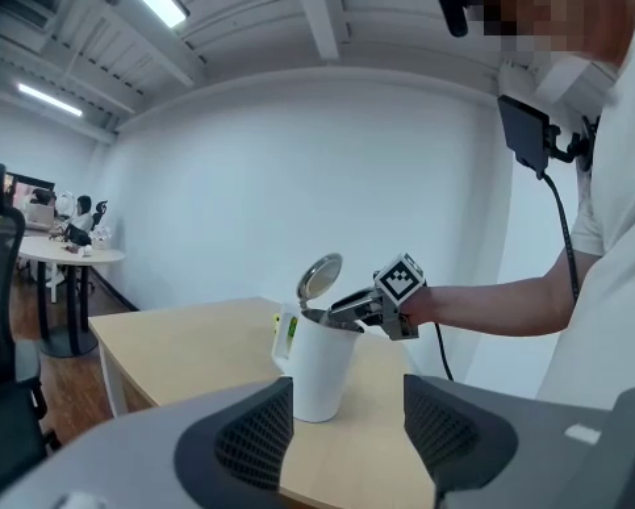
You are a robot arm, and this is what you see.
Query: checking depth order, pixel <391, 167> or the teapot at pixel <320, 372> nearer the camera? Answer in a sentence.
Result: Pixel <391, 167> and the teapot at pixel <320, 372> differ in depth, and the closer of them is the teapot at pixel <320, 372>.
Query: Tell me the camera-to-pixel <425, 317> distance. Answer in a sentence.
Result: Pixel <425, 317> lies at roughly 32.6 centimetres from the camera.
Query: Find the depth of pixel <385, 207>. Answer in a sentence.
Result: Pixel <385, 207> appears at a camera distance of 119.9 centimetres.
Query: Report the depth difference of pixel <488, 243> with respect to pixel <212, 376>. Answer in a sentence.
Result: In this image, pixel <488, 243> is behind pixel <212, 376> by roughly 48.4 centimetres.
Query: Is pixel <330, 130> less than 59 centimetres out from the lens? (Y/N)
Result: N
